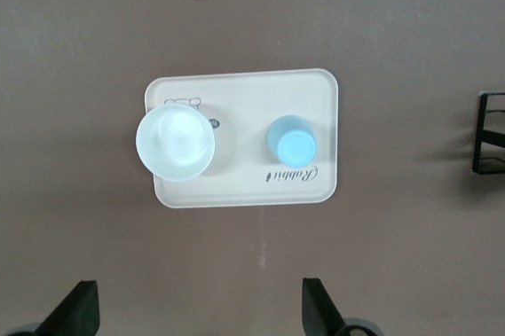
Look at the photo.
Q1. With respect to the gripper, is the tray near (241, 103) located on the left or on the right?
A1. Right, as far as I can tell.

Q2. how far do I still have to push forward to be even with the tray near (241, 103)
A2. It's 40.0 cm.

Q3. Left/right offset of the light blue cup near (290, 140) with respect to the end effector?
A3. My estimate is 10.2 cm to the right.

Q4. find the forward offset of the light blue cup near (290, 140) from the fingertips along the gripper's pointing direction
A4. The light blue cup near (290, 140): 31.6 cm.

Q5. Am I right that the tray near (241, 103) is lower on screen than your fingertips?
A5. No.

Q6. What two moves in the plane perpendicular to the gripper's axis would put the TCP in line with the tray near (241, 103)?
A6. Move the gripper 3.9 cm to the right and 11.1 cm up.

